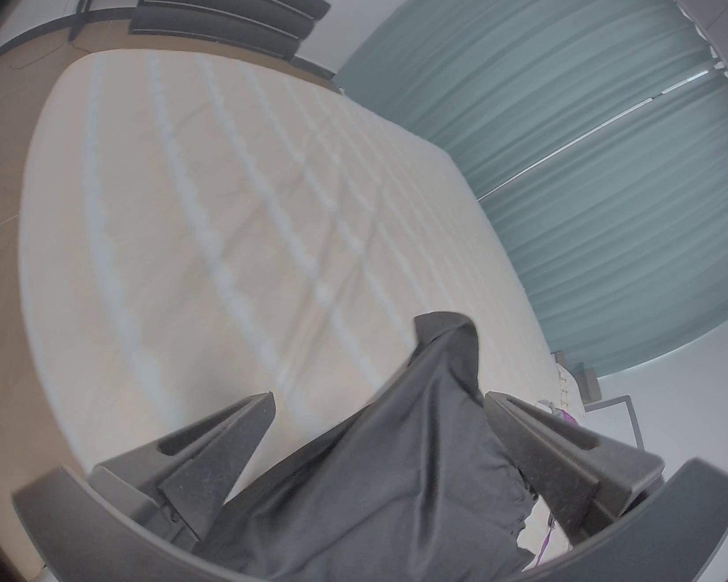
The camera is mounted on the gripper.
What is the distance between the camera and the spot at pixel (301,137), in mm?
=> About 290 millimetres.
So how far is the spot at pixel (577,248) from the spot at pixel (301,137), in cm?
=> About 167.4 centimetres.
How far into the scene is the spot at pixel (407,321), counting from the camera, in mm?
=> About 293 millimetres.
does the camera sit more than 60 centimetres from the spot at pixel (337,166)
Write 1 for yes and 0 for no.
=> 0
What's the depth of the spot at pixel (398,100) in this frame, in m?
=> About 1.419 metres.
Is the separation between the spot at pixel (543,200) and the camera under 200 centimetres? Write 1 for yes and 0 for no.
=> 1
